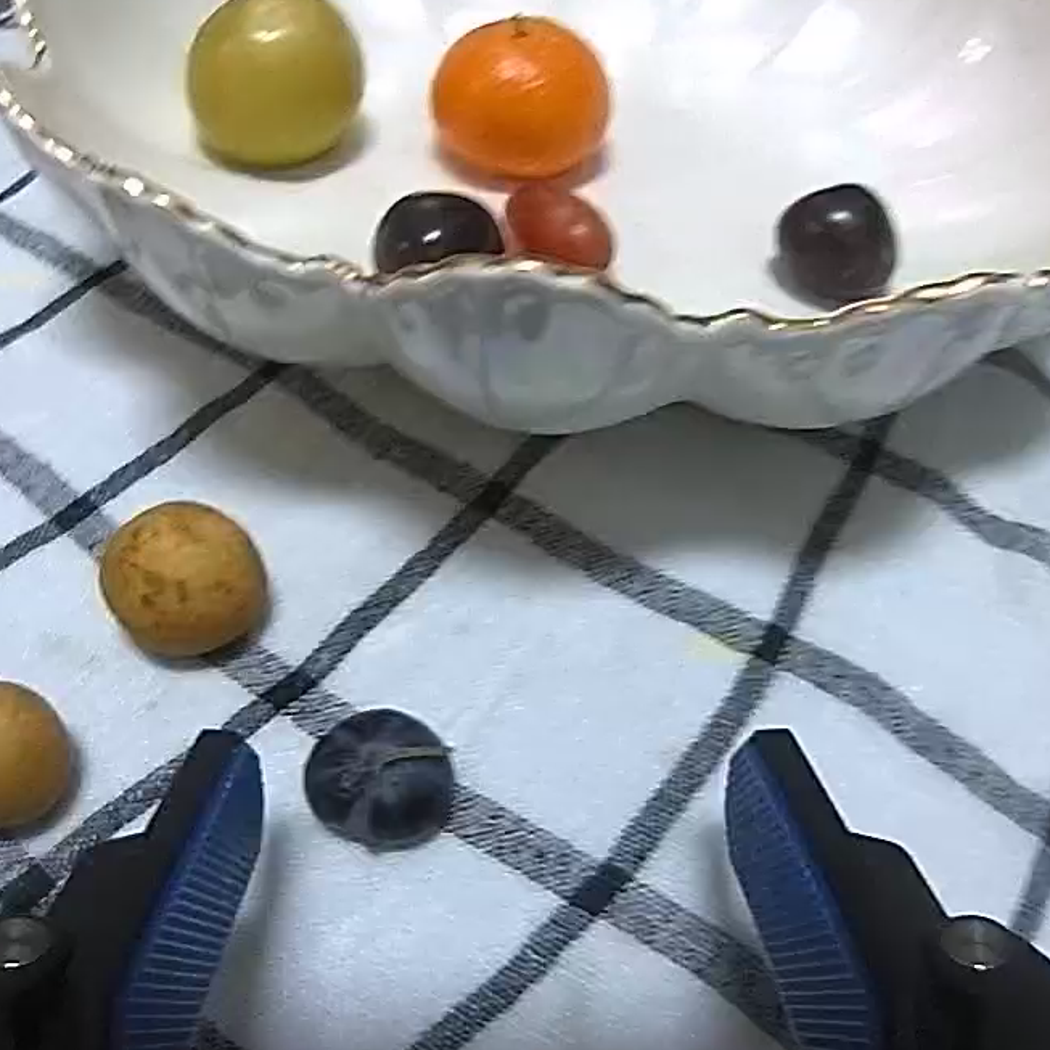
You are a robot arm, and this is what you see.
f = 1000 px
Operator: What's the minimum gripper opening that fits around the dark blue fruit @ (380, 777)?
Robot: 2.2 cm
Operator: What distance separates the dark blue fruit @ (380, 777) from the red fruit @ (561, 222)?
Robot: 12.5 cm
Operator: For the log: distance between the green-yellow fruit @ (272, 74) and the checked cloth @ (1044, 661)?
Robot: 21.3 cm
